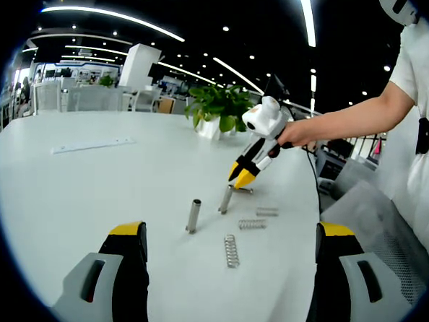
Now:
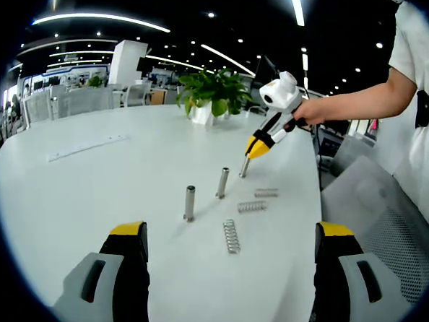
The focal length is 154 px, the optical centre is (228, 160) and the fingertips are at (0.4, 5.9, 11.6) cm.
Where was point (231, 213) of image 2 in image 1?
[232, 229]
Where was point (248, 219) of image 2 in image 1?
[248, 236]
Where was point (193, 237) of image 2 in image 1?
[195, 249]
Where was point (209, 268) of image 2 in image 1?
[208, 280]
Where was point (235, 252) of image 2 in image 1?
[234, 266]
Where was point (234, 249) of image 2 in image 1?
[233, 263]
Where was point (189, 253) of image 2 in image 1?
[189, 264]
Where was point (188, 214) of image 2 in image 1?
[190, 227]
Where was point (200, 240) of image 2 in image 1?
[201, 252]
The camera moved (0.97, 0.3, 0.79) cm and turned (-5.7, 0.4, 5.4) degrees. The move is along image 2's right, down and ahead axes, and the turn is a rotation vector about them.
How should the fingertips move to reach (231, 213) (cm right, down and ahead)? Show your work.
Same point in image 1: (232, 229)
Lens distortion: small
Corrected for the turn = (232, 229) rotated by (5.7, -0.4, -5.4) degrees = (236, 211)
Disparity in x = 236 - 231 = 5 px, too small to triangulate
Depth ≈ 24.3 cm
Right of the camera ≈ 0.5 cm
Down from the camera ≈ 8.6 cm
Offset = (right, down, depth) - fingertips = (0.5, 8.6, 24.3) - (0.4, 5.9, 11.6) = (0.1, 2.7, 12.7) cm
Would the fingertips close on that exact spot? no
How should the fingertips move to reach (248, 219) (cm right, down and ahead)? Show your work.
Same point in image 1: (248, 236)
Lens distortion: small
Corrected for the turn = (248, 236) rotated by (5.7, -0.4, -5.4) degrees = (252, 216)
Disparity in x = 252 - 248 = 4 px, too small to triangulate
Depth ≈ 23.7 cm
Right of the camera ≈ 3.2 cm
Down from the camera ≈ 9.5 cm
Offset = (right, down, depth) - fingertips = (3.2, 9.5, 23.7) - (0.4, 5.9, 11.6) = (2.8, 3.6, 12.1) cm
Would the fingertips close on that exact spot? no
